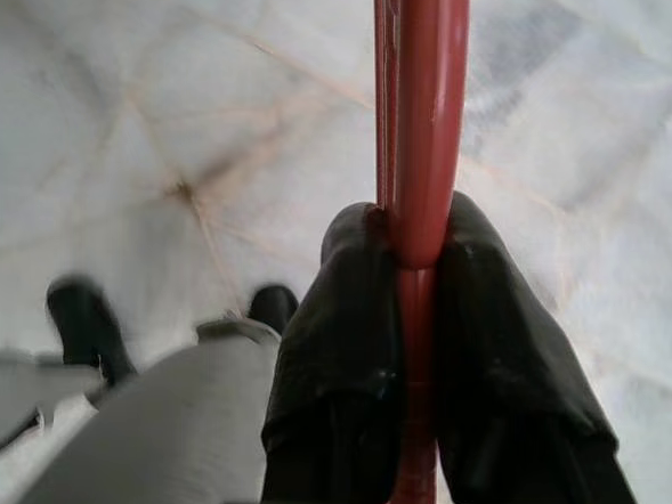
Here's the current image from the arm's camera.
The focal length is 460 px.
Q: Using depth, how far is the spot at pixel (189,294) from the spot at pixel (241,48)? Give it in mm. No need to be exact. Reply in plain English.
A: The spot at pixel (241,48) lies at a distance from the spot at pixel (189,294) of about 345 mm.
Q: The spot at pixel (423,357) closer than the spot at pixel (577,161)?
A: Yes.
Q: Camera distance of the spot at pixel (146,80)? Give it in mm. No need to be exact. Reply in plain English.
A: The spot at pixel (146,80) is at a depth of 620 mm.
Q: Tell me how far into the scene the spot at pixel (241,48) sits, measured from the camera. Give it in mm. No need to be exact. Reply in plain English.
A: Looking through the camera, the spot at pixel (241,48) is about 618 mm away.
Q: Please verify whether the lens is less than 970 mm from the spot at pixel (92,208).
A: Yes.
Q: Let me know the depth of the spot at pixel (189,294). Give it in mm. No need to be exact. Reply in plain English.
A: In camera coordinates, the spot at pixel (189,294) has a depth of 642 mm.
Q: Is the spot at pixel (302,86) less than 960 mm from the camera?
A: Yes.
